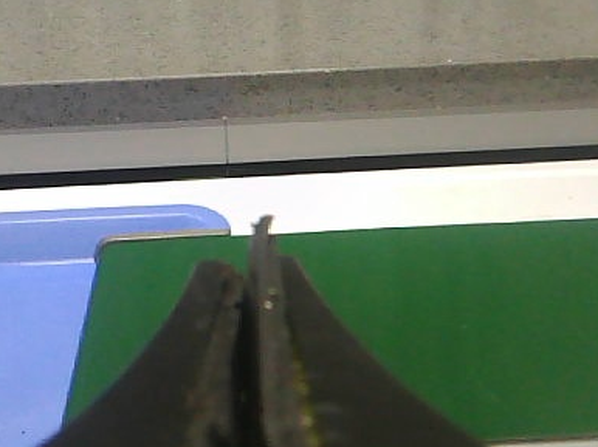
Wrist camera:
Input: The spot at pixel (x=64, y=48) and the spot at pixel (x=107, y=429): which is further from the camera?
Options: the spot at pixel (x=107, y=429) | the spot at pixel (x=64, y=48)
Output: the spot at pixel (x=64, y=48)
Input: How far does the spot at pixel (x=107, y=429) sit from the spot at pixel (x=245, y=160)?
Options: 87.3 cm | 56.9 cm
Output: 56.9 cm
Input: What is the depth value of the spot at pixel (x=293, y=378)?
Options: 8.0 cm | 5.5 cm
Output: 8.0 cm
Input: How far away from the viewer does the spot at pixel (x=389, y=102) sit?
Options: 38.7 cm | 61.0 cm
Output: 61.0 cm
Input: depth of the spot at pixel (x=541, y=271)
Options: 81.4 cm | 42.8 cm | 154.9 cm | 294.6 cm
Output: 42.8 cm
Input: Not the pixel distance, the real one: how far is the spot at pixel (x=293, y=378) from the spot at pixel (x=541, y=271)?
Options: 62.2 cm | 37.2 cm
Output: 37.2 cm
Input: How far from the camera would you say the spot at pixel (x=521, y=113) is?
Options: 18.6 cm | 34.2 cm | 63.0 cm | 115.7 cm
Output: 63.0 cm
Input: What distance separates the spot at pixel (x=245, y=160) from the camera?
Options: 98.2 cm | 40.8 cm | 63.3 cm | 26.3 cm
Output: 63.3 cm
